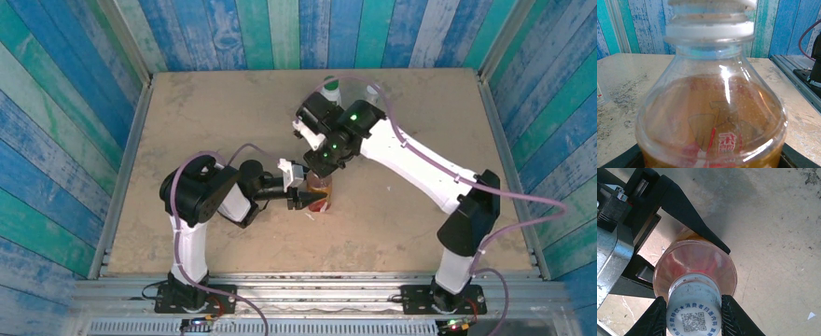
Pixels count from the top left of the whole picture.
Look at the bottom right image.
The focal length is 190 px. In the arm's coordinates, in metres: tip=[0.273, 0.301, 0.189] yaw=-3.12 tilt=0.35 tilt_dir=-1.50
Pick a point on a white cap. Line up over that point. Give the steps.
White cap: at (694, 318)
Where the gripper would land: (694, 304)
Error right in the picture ≈ 0.000 m
Error up in the picture ≈ -0.004 m
Picture right, in the arm's axes = (cos(yaw), sin(yaw)) = (cos(-3.12), sin(-3.12)) = (-1.000, -0.022)
Picture up, in the arm's axes = (-sin(yaw), cos(yaw)) = (0.022, -1.000)
Move = error right × picture right + error up × picture up = 0.000 × (-1.000, -0.022) + (-0.004) × (0.022, -1.000) = (0.000, 0.004) m
New position = tip + move = (0.273, 0.301) + (0.000, 0.004) = (0.273, 0.305) m
Distance to move = √(0.000² + 0.004²) = 0.004 m
Lined up already (within 0.02 m)? 0.004 < 0.02, so yes
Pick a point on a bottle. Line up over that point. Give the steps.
Bottle: at (696, 264)
Where the gripper would land: (694, 304)
Error right in the picture ≈ 0.000 m
Error up in the picture ≈ 0.012 m
Picture right, in the arm's axes = (cos(yaw), sin(yaw)) = (cos(-3.12), sin(-3.12)) = (-1.000, -0.022)
Picture up, in the arm's axes = (-sin(yaw), cos(yaw)) = (0.022, -1.000)
Move = error right × picture right + error up × picture up = 0.000 × (-1.000, -0.022) + 0.012 × (0.022, -1.000) = (0.000, -0.012) m
New position = tip + move = (0.273, 0.301) + (0.000, -0.012) = (0.273, 0.289) m
Distance to move = √(0.000² + (-0.012)²) = 0.012 m
Lined up already (within 0.02 m)? 0.012 < 0.02, so yes
